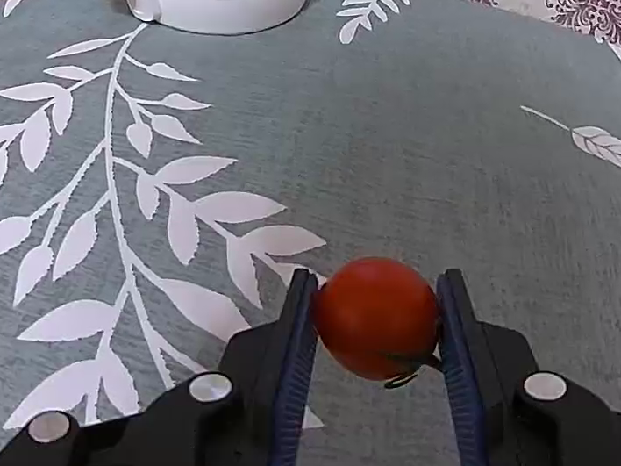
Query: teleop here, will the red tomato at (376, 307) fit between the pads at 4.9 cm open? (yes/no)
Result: yes
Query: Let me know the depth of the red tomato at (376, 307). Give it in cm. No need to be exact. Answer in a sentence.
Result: The red tomato at (376, 307) sits 11 cm from the camera.
